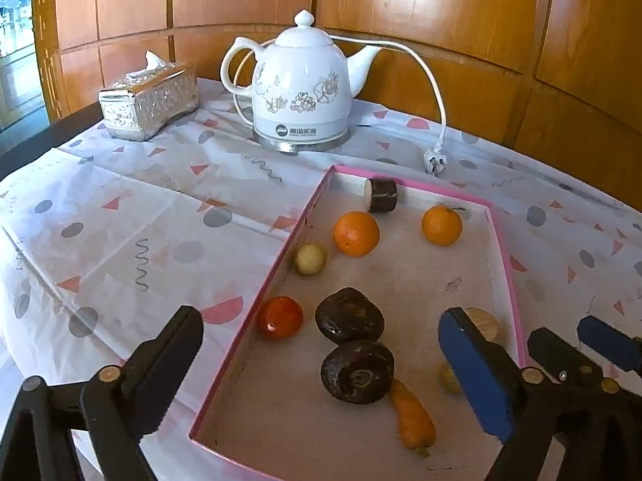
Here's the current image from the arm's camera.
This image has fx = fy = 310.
How wide is the red tomato from the gripper's point of view in mm? Digits only.

30

I need the width of the small yellowish fruit at column 312, row 256. Use mm. Digits only.

25

Please tell me whether the red tomato or the white teapot is farther from the camera.

white teapot

If I'm looking through this camera, how far away is the pink tray in mm? Digits only.

160

I want to know how far the carrot at column 416, row 430 is from the white teapot at column 304, row 87. Use mm. Digits only.

382

